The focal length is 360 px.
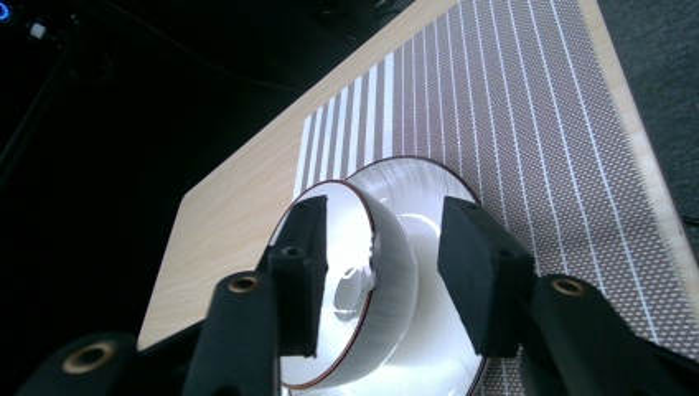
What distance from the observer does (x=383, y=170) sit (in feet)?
0.845

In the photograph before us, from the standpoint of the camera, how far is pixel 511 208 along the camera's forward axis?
205 millimetres

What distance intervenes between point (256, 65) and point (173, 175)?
0.597 m

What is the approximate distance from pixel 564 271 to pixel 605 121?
0.265ft

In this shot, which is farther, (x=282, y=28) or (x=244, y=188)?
(x=282, y=28)

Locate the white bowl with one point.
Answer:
[363,289]

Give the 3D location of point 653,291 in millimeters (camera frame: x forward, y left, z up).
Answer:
(146, -125, -38)

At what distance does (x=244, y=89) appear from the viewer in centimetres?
164.4

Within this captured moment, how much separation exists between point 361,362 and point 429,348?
0.166 ft

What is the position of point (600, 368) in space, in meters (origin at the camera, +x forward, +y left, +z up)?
(0.050, -0.035, -0.024)

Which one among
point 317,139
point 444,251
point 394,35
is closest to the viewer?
point 444,251

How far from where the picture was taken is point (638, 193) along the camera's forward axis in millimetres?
161

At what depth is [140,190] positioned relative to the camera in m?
1.331

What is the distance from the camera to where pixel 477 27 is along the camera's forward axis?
0.281 meters

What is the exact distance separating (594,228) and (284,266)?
162mm

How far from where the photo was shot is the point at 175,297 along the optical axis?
1.974 ft

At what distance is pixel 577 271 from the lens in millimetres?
169

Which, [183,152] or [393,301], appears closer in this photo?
[393,301]
